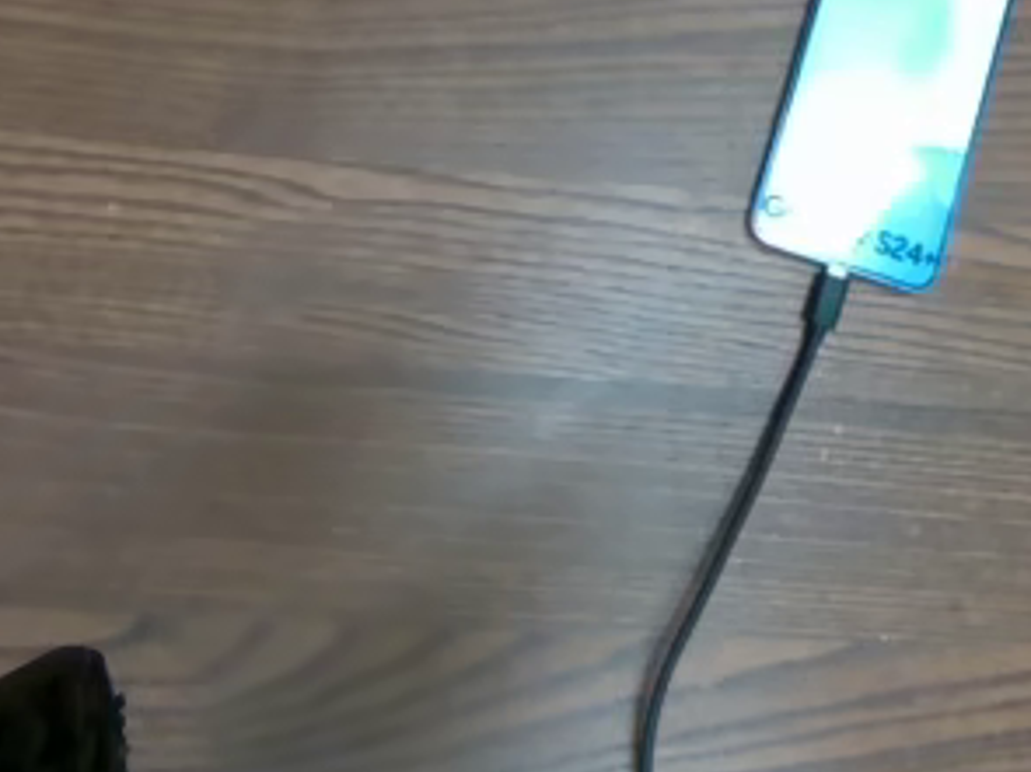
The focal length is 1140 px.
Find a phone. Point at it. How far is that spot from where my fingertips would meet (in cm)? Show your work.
Where the fingertips would meet: pixel (658, 710), depth ≈ 9.5 cm
Phone: pixel (864, 169), depth ≈ 43.3 cm
Forward = object depth - fingertip depth = 43.3 - 9.5 = 33.8 cm
Right of the fingertips ≈ 7.5 cm
Down from the fingertips ≈ -8.7 cm
Straight-line distance = sqrt(forward^2 + right^2 + down^2) = sqrt(33.8^2 + 7.5^2 + (-8.7)^2) = 35.7 cm
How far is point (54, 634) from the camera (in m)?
0.385
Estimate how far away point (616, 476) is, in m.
0.418
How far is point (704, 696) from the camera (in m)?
0.417
